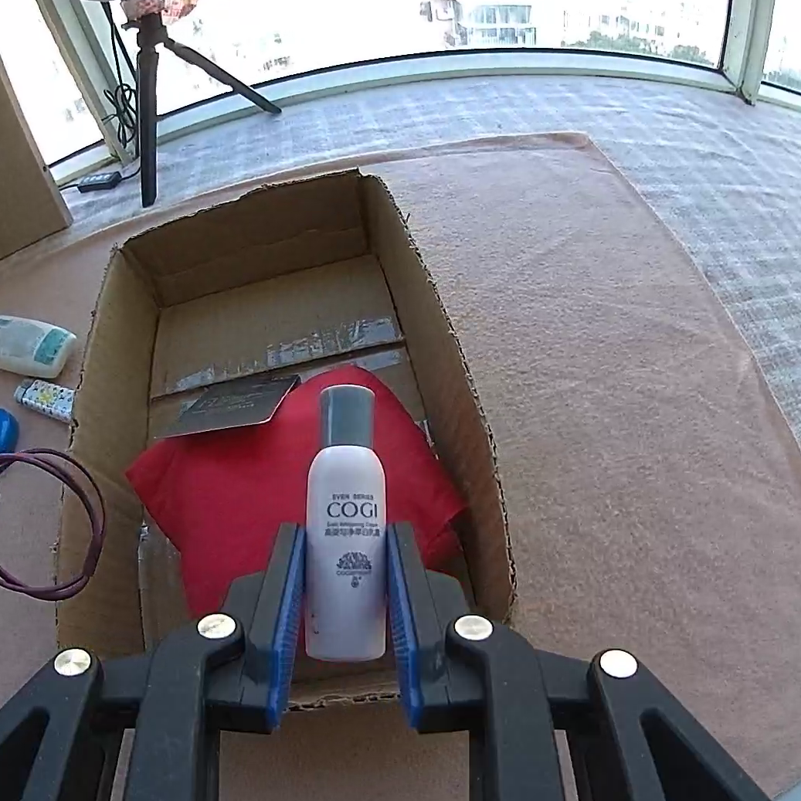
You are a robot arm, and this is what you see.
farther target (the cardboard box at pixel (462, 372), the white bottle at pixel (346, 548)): the cardboard box
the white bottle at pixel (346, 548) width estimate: 2.0 cm
